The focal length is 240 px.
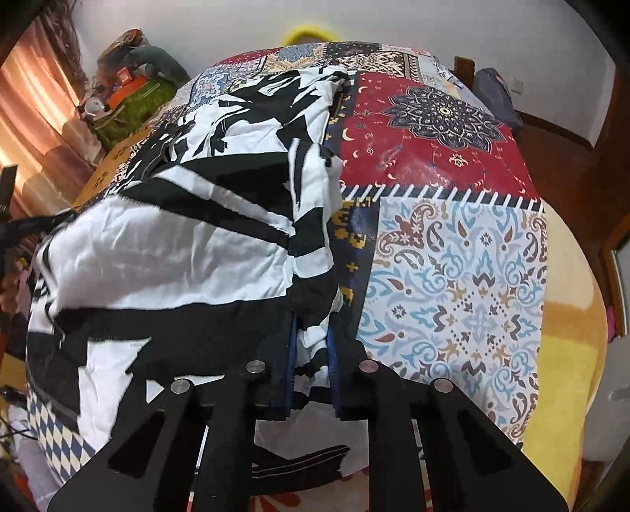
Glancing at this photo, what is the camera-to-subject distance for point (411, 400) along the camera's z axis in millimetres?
63

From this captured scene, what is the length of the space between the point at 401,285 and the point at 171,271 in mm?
137

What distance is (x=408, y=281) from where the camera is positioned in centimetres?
13.8

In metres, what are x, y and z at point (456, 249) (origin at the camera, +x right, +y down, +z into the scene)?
(0.093, -0.007, 0.131)

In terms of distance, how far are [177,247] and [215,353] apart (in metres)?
0.063

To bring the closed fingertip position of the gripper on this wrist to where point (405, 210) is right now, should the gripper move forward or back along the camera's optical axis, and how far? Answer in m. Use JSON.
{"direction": "forward", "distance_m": 0.021}

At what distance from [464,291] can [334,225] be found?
0.098m

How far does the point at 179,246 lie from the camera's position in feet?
0.412

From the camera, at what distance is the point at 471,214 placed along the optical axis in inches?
5.08

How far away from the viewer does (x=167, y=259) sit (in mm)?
124

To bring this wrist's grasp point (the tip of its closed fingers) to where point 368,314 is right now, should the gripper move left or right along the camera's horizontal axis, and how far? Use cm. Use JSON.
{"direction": "right", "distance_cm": 3.4}

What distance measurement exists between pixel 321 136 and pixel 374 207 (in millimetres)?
76

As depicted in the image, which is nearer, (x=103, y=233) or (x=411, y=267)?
(x=103, y=233)

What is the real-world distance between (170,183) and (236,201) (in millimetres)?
40

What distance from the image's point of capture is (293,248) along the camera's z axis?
0.131 m

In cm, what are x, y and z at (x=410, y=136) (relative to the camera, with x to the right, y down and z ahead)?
(8.2, -9.9, 16.1)

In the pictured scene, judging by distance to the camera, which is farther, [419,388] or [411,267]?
[411,267]

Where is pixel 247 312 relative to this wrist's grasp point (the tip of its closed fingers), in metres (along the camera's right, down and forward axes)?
(-0.035, -0.007, 0.003)

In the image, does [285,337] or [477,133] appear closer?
[285,337]

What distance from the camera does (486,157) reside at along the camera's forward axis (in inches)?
5.30

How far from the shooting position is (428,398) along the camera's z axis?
0.062 meters

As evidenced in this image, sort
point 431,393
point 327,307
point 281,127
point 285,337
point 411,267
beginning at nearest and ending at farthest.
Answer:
point 431,393, point 285,337, point 327,307, point 411,267, point 281,127

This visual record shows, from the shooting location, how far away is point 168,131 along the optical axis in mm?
292

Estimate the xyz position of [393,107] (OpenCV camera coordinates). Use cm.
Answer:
(8.3, -14.9, 19.2)

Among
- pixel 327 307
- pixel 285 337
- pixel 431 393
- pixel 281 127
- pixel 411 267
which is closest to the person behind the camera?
pixel 431 393

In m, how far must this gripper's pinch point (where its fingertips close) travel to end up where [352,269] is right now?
0.046

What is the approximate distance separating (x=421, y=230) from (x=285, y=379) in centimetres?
12.1
